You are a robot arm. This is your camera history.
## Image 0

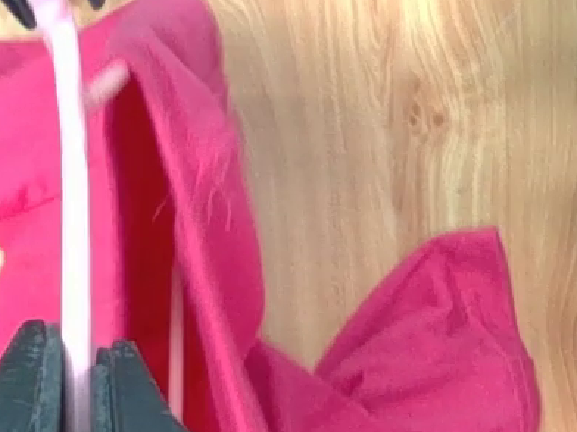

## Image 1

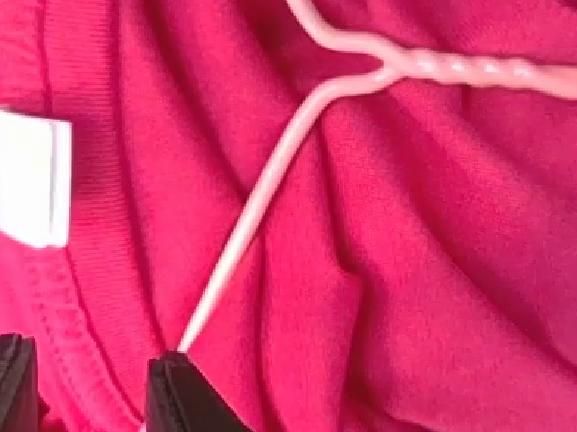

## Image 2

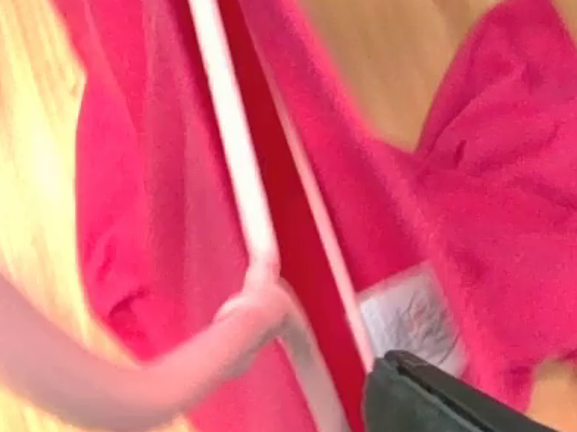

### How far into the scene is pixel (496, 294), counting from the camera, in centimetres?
40.7 centimeters.

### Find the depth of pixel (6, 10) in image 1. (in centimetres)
18.6 centimeters.

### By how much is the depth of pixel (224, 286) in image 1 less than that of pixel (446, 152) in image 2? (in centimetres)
24.3 centimeters.

